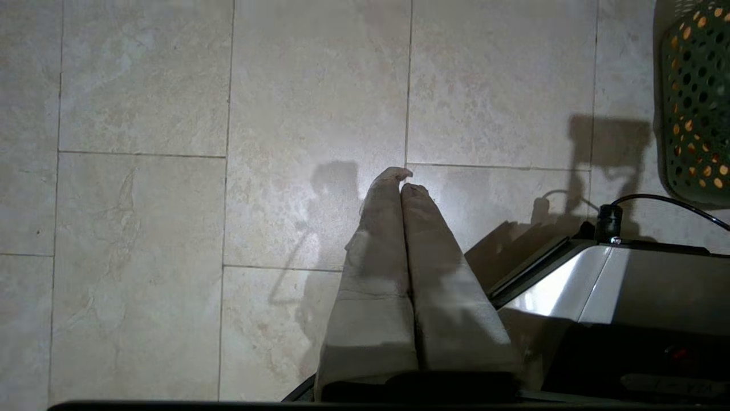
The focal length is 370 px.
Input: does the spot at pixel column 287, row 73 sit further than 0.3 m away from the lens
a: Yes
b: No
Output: a
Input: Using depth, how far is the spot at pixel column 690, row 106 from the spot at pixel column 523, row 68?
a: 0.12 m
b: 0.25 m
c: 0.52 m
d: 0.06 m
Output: b
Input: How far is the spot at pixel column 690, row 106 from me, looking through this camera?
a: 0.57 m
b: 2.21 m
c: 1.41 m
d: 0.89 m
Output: a
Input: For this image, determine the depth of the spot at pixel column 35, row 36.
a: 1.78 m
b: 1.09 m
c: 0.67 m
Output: c
